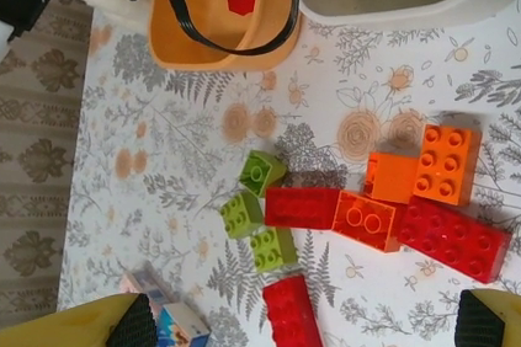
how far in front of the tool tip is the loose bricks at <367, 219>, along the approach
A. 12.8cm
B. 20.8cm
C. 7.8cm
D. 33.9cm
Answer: B. 20.8cm
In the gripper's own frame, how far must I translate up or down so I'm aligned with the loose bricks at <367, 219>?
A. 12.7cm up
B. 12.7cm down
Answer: B. 12.7cm down
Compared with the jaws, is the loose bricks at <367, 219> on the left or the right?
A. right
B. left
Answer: A. right
